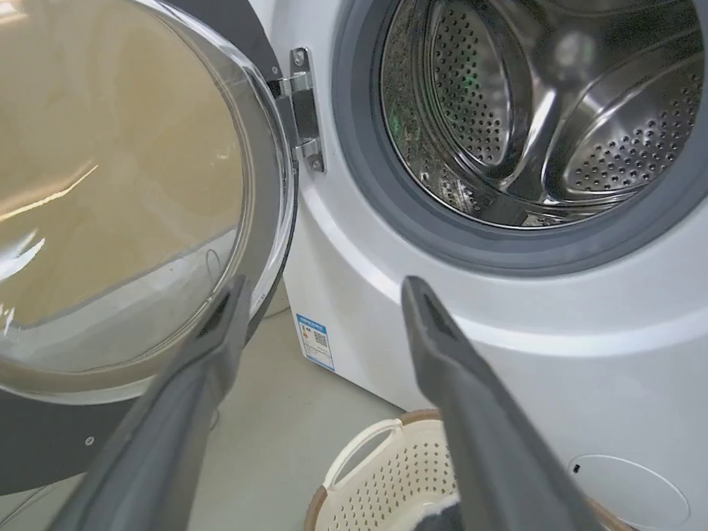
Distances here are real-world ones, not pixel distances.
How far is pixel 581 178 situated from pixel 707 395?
0.43m

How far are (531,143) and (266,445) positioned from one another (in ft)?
2.23

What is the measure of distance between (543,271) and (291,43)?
1.171 ft

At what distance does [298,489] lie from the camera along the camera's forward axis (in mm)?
542

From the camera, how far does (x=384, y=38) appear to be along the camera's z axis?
1.255 feet

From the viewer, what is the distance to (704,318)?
1.012 ft

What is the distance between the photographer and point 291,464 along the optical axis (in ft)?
1.89

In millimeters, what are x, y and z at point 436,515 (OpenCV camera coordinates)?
(83, 253, 387)

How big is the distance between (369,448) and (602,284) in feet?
0.96

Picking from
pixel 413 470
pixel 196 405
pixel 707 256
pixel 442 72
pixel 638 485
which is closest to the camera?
pixel 196 405

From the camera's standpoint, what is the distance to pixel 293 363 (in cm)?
76.0

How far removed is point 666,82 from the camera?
0.54 meters

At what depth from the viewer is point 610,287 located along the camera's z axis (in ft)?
1.14

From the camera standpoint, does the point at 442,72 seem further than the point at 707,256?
Yes

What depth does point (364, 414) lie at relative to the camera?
0.64m

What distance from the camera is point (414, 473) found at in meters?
0.49

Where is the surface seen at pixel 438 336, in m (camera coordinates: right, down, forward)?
(0.019, 0.016, 0.089)

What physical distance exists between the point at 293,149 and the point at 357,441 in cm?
33.7

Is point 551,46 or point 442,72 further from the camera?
point 442,72

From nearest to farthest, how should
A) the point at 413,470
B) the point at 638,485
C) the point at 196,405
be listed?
1. the point at 196,405
2. the point at 638,485
3. the point at 413,470

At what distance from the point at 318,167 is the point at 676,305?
37.8 cm

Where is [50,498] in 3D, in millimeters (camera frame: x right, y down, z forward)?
(-482, 372, 546)

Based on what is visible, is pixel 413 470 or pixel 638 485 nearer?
pixel 638 485
